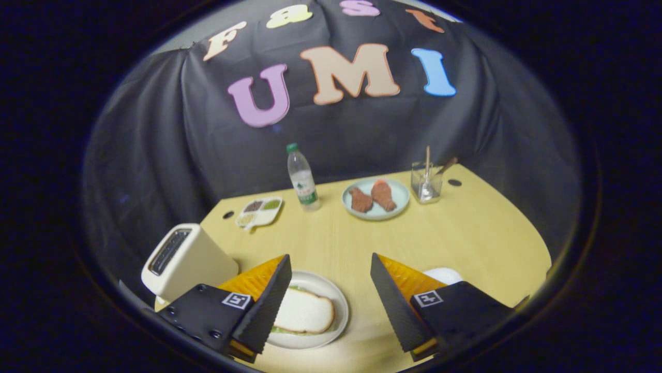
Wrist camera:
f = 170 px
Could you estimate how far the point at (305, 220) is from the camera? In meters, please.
0.498 meters

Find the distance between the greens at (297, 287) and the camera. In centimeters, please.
27.6 centimeters

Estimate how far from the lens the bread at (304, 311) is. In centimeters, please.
21.8 centimeters

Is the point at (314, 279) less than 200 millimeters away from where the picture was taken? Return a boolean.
False

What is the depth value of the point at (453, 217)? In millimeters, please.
379 millimeters

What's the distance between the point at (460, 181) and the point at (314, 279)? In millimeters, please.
634 millimeters

